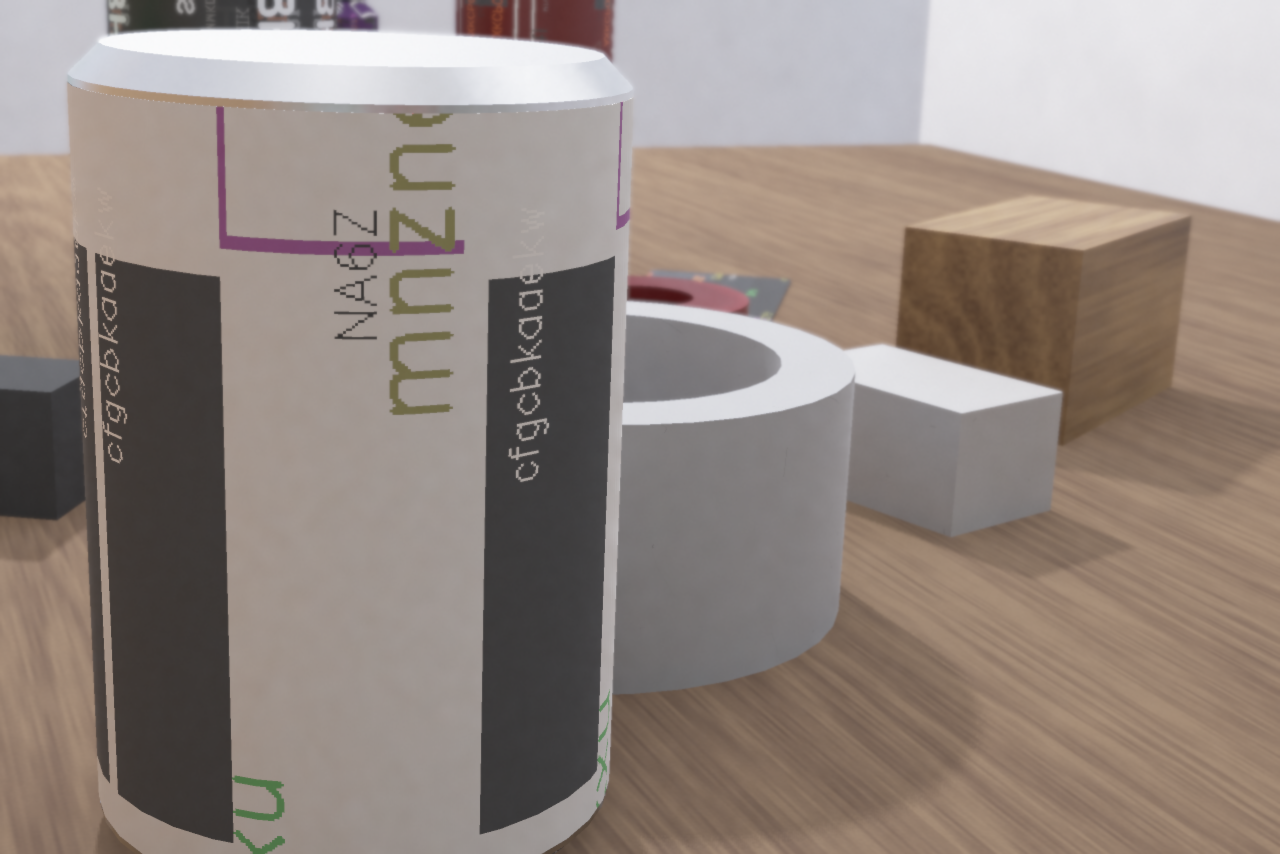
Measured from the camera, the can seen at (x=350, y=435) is 215 mm away.
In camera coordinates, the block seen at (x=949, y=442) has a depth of 393 mm.
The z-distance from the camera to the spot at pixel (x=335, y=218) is 208 mm.
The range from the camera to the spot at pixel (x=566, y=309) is 226 mm.
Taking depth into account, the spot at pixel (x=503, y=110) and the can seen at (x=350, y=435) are 43 mm apart.
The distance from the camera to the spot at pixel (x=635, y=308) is 387 mm.
